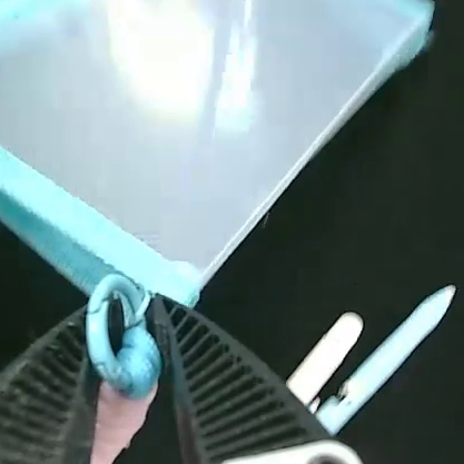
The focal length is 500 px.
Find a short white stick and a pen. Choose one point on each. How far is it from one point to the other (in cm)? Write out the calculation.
Short white stick: at (324, 356), depth ≈ 23.0 cm
Pen: at (396, 344), depth ≈ 23.9 cm
Offset in the image plane ≈ 3.7 cm
Depth offset = 23.9 - 23.0 = 0.9 cm
Straight-line distance = √(offset in the image plane² + depth offset²) = √(3.7² + 0.9²) = 3.8 cm
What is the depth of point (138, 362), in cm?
12.3
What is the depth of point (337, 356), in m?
0.231
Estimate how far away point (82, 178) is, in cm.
23.6
